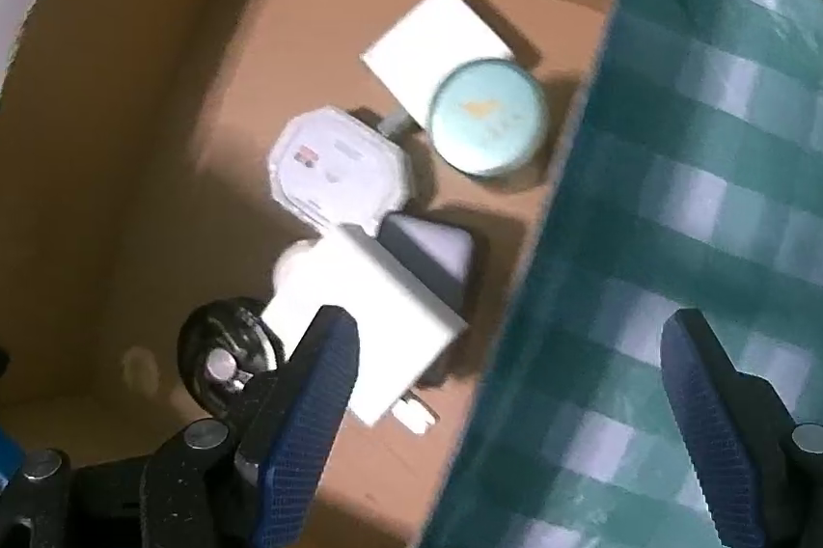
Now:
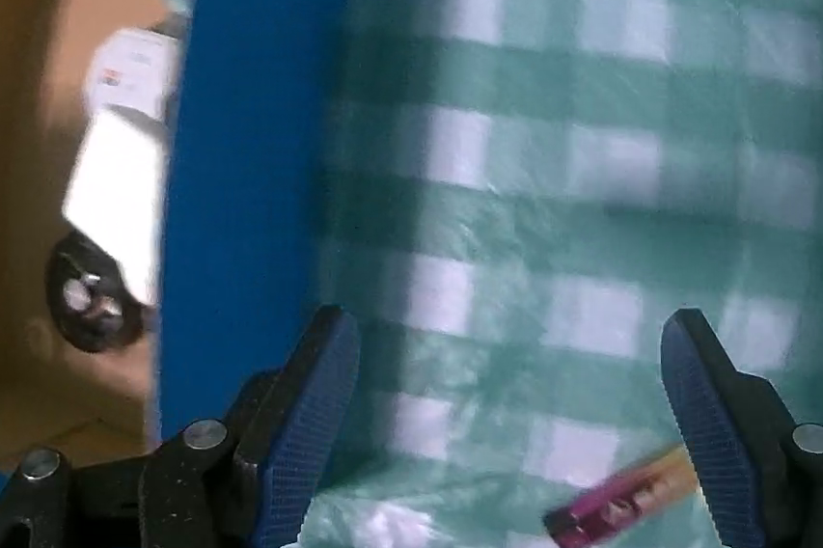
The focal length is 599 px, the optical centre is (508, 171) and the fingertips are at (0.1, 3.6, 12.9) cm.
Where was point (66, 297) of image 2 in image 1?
[208, 363]
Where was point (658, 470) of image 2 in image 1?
out of view
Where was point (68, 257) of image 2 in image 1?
[218, 324]
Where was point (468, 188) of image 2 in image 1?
[650, 365]
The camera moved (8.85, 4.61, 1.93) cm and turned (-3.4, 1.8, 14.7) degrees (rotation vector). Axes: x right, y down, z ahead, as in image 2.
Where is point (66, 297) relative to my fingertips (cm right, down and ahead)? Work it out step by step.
In image 1: (208, 363)
Lens distortion: too large to triangulate
Estimated depth ≈ 22.1 cm
Right of the camera ≈ -20.9 cm
Down from the camera ≈ 6.0 cm
Offset = (right, down, depth) - fingertips = (-20.9, 6.0, 22.1) - (0.1, 3.6, 12.9) = (-21.0, 2.4, 9.2) cm
Between the fingers? no
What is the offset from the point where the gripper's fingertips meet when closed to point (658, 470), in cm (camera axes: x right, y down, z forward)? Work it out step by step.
In image 1: out of view, so can't triangulate
Estimated depth ≈ 21.2 cm
Right of the camera ≈ 6.0 cm
Down from the camera ≈ 11.9 cm
Offset = (right, down, depth) - fingertips = (6.0, 11.9, 21.2) - (0.1, 3.6, 12.9) = (5.9, 8.3, 8.3) cm
Between the fingers? no
